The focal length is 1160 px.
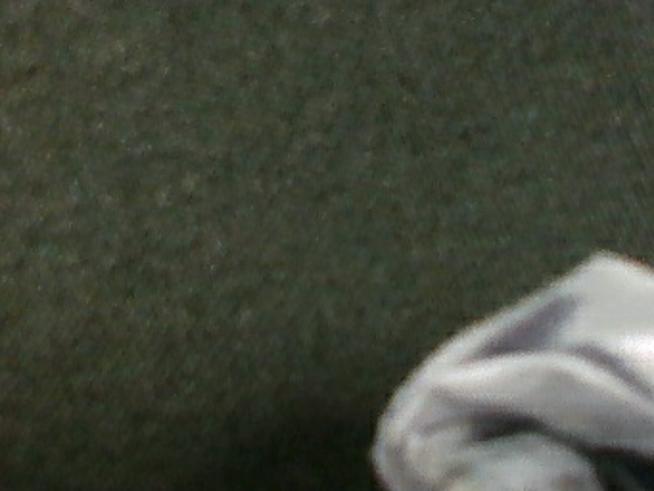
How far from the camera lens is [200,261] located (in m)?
0.09

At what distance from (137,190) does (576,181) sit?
0.03 metres

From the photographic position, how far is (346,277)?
0.09 m

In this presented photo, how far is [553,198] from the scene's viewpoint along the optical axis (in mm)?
88

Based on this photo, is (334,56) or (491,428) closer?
(491,428)

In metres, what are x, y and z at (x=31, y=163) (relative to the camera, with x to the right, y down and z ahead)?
(-0.022, -0.006, 0.089)

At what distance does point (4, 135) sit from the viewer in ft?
0.29

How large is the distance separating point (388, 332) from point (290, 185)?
0.044 ft

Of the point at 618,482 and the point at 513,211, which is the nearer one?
the point at 618,482

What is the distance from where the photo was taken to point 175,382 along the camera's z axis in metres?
0.09

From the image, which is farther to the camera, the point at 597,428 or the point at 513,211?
the point at 513,211

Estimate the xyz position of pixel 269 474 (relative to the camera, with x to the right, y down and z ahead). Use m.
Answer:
(-0.004, 0.017, 0.088)

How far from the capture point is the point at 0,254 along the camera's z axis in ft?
0.29

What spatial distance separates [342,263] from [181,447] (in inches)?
0.73

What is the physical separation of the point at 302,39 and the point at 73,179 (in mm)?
20

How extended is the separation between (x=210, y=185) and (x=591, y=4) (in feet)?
0.10

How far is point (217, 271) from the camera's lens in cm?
8.8

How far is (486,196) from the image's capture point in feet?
0.29

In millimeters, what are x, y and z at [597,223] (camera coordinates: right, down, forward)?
(20, -2, 88)

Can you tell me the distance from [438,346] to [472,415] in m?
0.03

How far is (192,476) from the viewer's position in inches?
3.46
